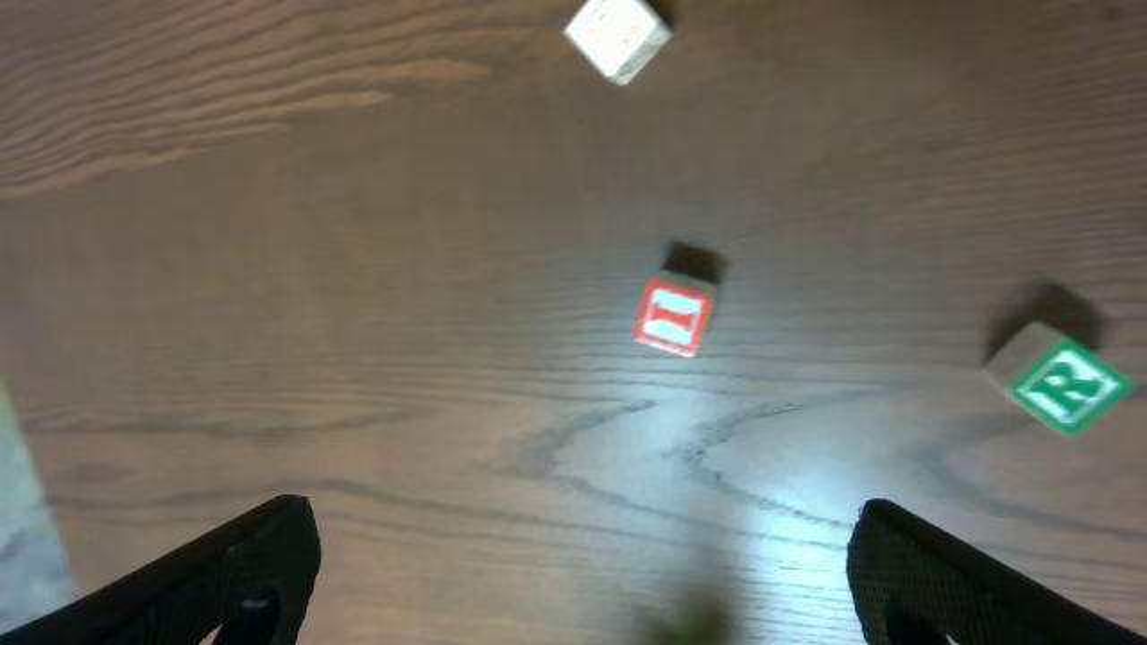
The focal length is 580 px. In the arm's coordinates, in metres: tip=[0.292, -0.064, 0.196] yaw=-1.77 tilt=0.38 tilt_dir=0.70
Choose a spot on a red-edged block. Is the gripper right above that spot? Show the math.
Red-edged block: at (674, 314)
Going straight down, the gripper lands at: (694, 317)
Offset right in the picture ≈ -0.008 m
Offset up in the picture ≈ 0.000 m
Picture right, in the arm's axes = (cos(yaw), sin(yaw)) = (cos(-1.77), sin(-1.77)) = (-0.198, -0.980)
Picture up, in the arm's axes = (-sin(yaw), cos(yaw)) = (0.980, -0.198)
Move = offset right × picture right + offset up × picture up = -0.008 × (-0.198, -0.980) + 0.000 × (0.980, -0.198) = (0.002, 0.008) m
Target = tip + move = (0.292, -0.064) + (0.002, 0.008) = (0.294, -0.056) m
Distance to move = √(0.002² + 0.008²) = 0.008 m
Lined up (within 0.02 m)? 0.008 < 0.02, so yes
